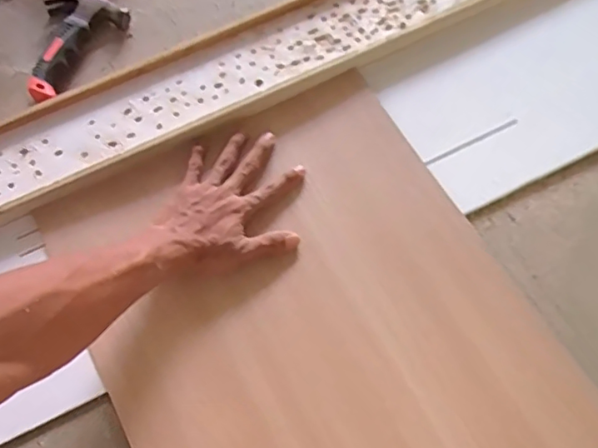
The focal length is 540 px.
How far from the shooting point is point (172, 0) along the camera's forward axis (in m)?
0.721

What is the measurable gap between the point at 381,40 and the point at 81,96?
1.187 ft

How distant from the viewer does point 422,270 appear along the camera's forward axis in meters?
0.600

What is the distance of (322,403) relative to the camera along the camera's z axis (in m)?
0.528

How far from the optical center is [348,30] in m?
0.706

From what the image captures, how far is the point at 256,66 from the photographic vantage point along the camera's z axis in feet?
2.200

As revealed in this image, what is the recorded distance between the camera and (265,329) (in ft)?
1.800

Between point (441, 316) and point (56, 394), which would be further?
point (441, 316)

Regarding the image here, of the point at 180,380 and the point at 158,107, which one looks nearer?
the point at 180,380

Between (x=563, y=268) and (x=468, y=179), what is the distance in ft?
0.438

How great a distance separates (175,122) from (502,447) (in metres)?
0.476

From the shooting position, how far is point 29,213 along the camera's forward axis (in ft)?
1.842

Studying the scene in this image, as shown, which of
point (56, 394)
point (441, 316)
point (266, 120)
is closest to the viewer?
point (56, 394)

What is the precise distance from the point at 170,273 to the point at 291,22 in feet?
1.198

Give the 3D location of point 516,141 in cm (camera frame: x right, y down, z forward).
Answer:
(24.1, -9.1, 67.5)

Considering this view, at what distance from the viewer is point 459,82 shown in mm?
698

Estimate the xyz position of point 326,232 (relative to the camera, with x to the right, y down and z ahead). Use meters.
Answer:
(0.027, 0.011, 0.602)

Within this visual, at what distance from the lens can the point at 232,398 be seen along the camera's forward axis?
1.706 ft

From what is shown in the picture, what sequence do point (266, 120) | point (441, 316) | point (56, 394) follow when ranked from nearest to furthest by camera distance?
point (56, 394), point (441, 316), point (266, 120)

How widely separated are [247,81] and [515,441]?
1.551ft

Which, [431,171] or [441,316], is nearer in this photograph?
[441,316]

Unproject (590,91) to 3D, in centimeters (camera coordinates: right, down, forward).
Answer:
(33.0, -14.9, 70.5)

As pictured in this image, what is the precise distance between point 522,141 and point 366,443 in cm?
38.7
